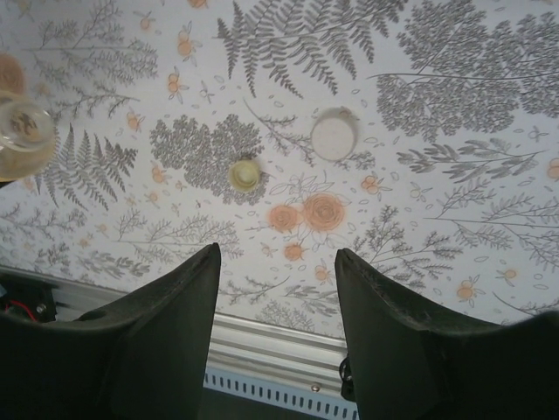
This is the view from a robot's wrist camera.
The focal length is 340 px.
> Camera-to-surface at (475,47) range (centimeters)? Return JSON.
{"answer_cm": 25.7}
> distance from camera to the surface at (440,242) (centimeters)? Return JSON.
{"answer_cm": 31.8}
> What's the depth to the surface at (365,18) (centimeters)? Return JSON.
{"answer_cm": 26.7}
> Depth estimate for the surface at (211,82), please. In centimeters, please. Return JSON.
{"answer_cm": 31.5}
